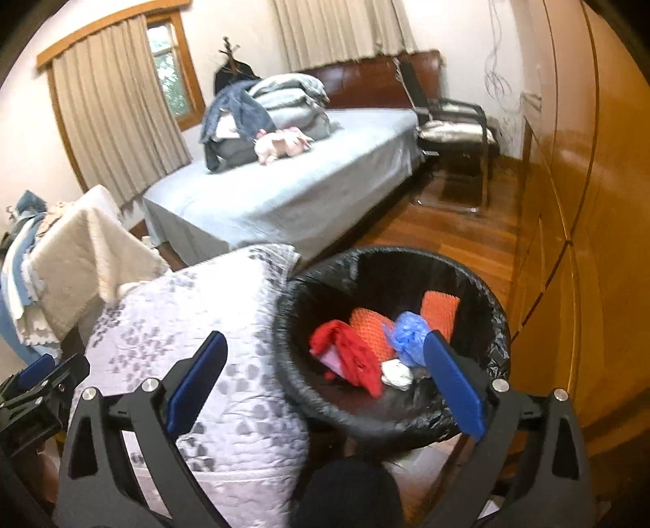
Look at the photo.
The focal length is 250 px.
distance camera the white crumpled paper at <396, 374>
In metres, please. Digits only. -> 0.367
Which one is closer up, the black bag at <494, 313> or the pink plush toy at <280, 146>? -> black bag
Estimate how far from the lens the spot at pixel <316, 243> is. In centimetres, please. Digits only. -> 104.6
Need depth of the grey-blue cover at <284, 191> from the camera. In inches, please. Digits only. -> 35.6
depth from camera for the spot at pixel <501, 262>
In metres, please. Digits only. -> 1.006
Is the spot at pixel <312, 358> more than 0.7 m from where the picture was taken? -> No.
